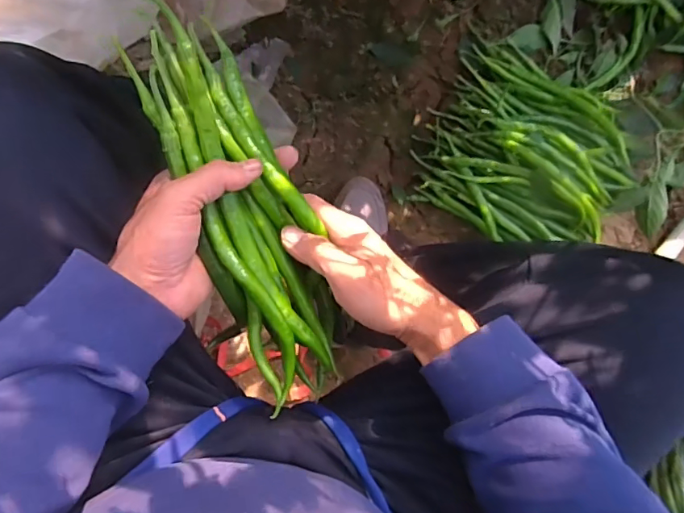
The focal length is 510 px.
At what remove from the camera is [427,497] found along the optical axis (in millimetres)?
414

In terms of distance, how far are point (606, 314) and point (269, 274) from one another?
0.247m

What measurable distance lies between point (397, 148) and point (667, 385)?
1.787 ft

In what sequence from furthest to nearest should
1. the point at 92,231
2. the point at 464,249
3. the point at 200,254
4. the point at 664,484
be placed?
the point at 464,249, the point at 664,484, the point at 200,254, the point at 92,231

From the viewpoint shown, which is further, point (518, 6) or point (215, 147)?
point (518, 6)

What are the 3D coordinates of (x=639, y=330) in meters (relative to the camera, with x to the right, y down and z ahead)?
(0.208, 0.052, 0.388)

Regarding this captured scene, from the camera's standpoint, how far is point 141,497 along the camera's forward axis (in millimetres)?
298

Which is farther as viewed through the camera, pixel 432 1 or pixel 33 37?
pixel 432 1

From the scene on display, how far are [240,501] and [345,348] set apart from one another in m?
0.493

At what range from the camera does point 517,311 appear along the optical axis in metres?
0.445

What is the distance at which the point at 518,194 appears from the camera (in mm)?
822

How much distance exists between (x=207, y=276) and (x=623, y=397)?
12.21 inches

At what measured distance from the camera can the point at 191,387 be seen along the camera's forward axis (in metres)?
0.393

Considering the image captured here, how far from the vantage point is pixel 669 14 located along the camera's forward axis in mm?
922

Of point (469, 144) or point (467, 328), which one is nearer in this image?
point (467, 328)

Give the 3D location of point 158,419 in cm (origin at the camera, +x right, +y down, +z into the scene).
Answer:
(-13.8, 12.2, 36.8)

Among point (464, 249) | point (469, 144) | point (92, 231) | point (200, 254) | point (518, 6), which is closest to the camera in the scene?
point (92, 231)

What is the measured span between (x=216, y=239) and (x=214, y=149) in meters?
0.062

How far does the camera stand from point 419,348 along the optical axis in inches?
14.98

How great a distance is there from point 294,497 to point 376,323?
0.127m

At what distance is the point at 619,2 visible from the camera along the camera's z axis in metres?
0.934

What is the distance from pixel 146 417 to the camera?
0.360 meters

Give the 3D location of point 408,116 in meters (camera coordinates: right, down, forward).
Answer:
(0.104, -0.228, 0.848)
